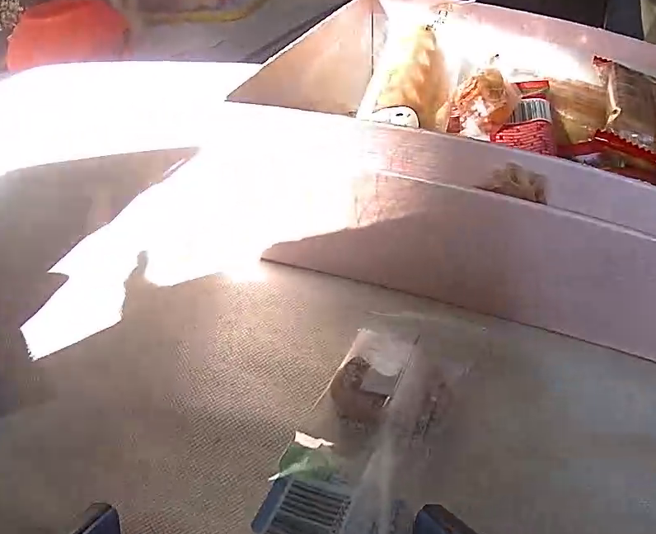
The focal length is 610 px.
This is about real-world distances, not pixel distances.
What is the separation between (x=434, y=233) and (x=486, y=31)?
0.642 ft

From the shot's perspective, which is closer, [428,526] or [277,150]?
[428,526]

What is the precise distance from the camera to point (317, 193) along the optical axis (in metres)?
0.222

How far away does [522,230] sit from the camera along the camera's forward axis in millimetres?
200

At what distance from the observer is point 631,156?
24.4cm

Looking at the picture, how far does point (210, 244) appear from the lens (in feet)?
0.846

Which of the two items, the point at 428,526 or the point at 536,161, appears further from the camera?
the point at 536,161

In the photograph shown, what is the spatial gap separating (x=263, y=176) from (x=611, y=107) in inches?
6.79

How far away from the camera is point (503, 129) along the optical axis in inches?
10.96

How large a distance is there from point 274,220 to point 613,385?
13.9 cm

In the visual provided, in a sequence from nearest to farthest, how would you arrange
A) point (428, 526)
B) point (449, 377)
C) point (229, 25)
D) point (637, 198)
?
point (428, 526)
point (637, 198)
point (449, 377)
point (229, 25)

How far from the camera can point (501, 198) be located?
19.6 cm

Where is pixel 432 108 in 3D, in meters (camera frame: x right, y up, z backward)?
(0.050, 0.075, -0.282)

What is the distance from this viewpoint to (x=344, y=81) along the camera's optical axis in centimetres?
33.3

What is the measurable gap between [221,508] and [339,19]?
0.833 ft

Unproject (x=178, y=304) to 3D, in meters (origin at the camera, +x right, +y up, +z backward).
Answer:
(-0.057, -0.013, -0.229)

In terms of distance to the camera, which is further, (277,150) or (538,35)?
(538,35)

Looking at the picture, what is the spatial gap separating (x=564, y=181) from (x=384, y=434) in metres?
0.098

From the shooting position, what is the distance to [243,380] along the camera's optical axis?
0.654ft

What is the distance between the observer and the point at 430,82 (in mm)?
292

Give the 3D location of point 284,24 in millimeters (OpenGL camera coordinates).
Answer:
(-60, 389, -929)

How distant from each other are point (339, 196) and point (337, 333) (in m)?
0.049

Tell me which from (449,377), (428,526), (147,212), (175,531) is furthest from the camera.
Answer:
(147,212)
